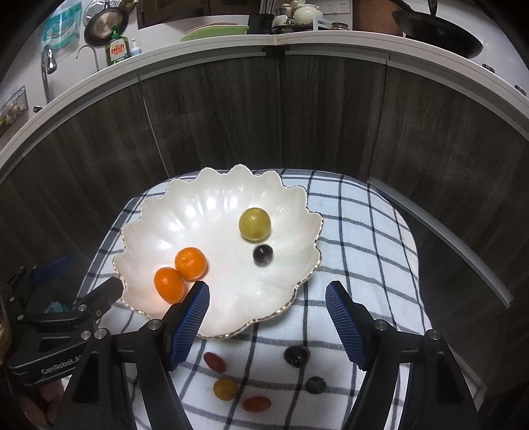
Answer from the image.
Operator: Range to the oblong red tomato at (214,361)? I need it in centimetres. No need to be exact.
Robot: 18 cm
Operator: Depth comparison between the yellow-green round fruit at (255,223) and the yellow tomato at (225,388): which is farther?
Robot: the yellow-green round fruit
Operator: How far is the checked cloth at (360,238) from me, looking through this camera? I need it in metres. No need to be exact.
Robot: 0.30 m
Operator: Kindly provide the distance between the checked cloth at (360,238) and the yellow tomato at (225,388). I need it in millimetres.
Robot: 276 mm
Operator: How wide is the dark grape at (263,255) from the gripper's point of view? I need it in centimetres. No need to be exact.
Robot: 3 cm
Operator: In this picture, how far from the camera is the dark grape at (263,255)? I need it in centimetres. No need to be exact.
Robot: 27 cm
